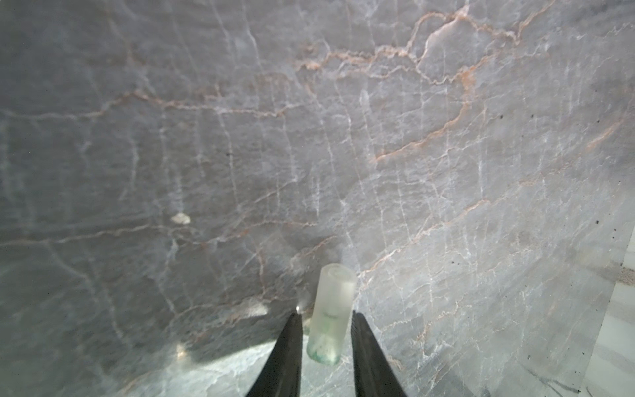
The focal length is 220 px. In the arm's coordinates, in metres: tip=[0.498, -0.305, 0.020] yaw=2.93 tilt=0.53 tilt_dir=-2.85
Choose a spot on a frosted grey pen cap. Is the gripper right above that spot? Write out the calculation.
Frosted grey pen cap: at (327, 306)
Going straight down, the gripper lands at: (322, 324)
Gap right in the picture ≈ 0.000 m
Gap up in the picture ≈ 0.011 m
Picture right, in the arm's axes = (cos(yaw), sin(yaw)) = (cos(2.93), sin(2.93)) = (-0.978, 0.210)
Picture up, in the arm's axes = (-sin(yaw), cos(yaw)) = (-0.210, -0.978)
Move = gap right · picture right + gap up · picture up = 0.000 · (-0.978, 0.210) + 0.011 · (-0.210, -0.978) = (-0.002, -0.011) m
New position = tip + move = (0.498, -0.305) + (-0.002, -0.011) = (0.496, -0.316) m
Distance to move = √((-0.002)² + (-0.011)²) = 0.011 m
Lined up (within 0.02 m)? 0.011 < 0.02, so yes
